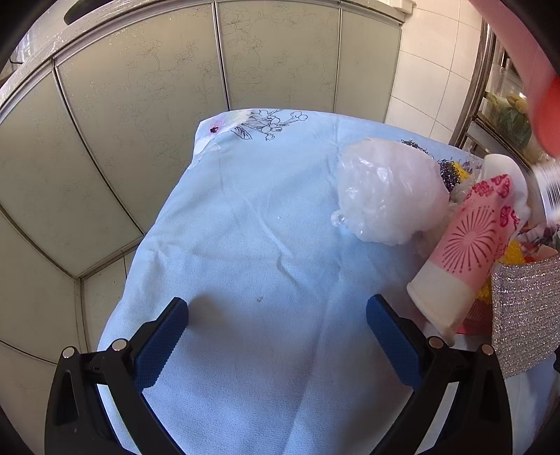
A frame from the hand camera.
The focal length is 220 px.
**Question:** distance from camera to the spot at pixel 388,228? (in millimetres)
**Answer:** ~109 millimeters

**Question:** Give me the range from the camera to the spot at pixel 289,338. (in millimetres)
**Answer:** ~104 millimeters

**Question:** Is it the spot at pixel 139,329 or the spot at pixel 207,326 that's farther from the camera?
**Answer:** the spot at pixel 207,326

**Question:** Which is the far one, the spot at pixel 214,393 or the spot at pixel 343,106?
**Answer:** the spot at pixel 343,106

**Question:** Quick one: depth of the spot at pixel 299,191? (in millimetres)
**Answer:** ~162 millimeters

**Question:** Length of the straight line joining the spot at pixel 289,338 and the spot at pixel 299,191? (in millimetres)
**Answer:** ~106 millimeters

